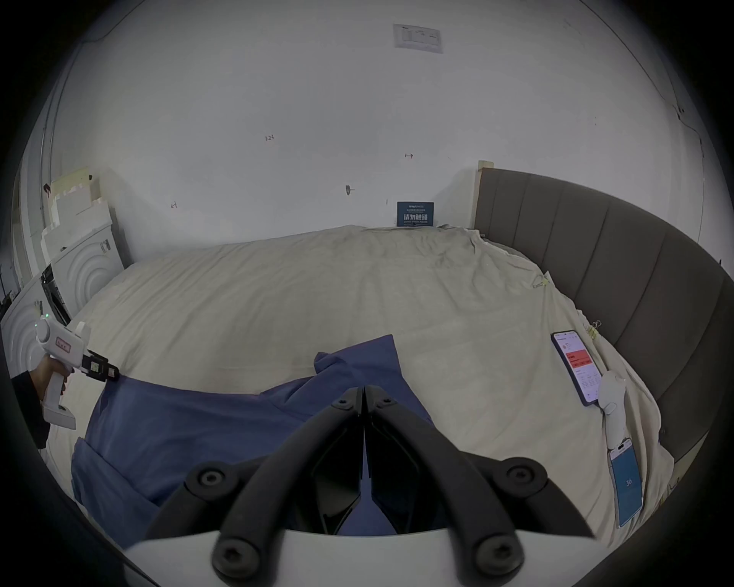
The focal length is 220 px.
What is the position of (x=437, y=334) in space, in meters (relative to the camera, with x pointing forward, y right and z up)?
(0.364, 0.122, -0.072)

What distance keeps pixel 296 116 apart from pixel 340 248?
2.112 feet

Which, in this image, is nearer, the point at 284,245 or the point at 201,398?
the point at 201,398

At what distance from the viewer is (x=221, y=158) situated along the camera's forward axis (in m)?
0.743

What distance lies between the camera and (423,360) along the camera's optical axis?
323 mm

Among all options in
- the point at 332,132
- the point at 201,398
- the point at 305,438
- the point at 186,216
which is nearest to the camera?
the point at 305,438

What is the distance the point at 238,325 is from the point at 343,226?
698 millimetres

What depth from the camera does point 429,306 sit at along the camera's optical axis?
43.1cm

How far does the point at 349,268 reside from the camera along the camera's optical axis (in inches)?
23.08

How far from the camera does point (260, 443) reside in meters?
0.208

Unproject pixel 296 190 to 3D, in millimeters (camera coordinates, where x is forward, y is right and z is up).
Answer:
(876, -322, 465)

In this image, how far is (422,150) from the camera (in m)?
0.807

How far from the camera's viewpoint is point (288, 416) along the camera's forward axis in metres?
0.243

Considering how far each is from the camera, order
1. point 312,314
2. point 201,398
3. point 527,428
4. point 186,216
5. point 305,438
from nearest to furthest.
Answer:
point 305,438, point 527,428, point 201,398, point 312,314, point 186,216

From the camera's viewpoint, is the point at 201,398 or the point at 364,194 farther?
the point at 364,194

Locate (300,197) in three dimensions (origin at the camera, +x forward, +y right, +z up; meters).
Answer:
(0.895, -0.303, 0.436)

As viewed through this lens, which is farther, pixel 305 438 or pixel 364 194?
pixel 364 194

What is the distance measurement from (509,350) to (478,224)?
27.64 inches

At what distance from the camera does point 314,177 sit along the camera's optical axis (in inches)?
33.54

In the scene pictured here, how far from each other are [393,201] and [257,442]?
0.981m

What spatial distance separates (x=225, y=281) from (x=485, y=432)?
0.702 meters

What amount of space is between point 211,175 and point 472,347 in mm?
1234

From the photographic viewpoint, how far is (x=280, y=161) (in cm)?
79.6
